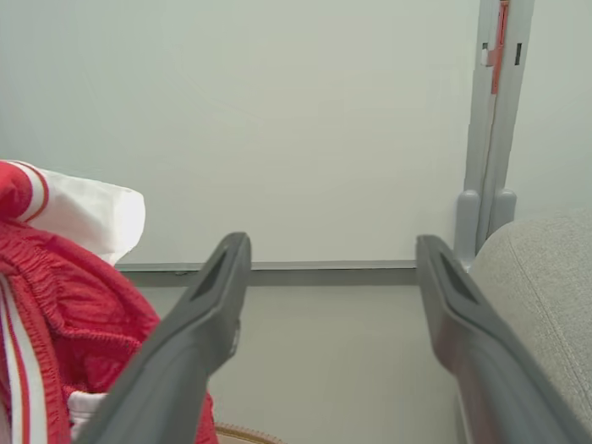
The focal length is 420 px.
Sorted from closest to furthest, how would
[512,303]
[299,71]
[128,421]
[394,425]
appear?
[128,421], [512,303], [394,425], [299,71]

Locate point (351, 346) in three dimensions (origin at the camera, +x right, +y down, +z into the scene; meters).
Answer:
(0.104, 0.232, 0.771)

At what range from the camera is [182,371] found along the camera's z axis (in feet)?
0.244

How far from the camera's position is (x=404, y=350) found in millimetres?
745

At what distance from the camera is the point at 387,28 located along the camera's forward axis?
0.663 m

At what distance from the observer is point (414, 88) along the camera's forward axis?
70.1 centimetres

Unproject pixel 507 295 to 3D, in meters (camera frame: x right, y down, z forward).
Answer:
(0.209, 0.073, 0.399)

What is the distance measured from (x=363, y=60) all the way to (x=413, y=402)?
568mm

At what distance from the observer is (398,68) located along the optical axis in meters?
0.690

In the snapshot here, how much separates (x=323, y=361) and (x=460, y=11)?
0.636 m

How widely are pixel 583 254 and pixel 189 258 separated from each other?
754 millimetres

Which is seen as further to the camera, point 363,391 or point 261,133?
point 261,133

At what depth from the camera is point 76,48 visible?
74.4 centimetres

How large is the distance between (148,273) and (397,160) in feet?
2.124

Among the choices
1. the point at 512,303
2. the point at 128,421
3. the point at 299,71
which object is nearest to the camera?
the point at 128,421

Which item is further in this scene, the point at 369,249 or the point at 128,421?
the point at 369,249

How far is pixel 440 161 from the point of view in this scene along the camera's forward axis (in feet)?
2.480

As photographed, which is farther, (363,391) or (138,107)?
(138,107)

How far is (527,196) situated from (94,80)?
0.839 metres

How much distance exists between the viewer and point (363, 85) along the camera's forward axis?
71.1cm

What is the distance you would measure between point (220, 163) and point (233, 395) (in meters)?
0.422

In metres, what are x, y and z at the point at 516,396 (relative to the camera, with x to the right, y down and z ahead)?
(0.035, 0.028, 0.064)

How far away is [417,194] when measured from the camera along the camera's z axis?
0.793 m
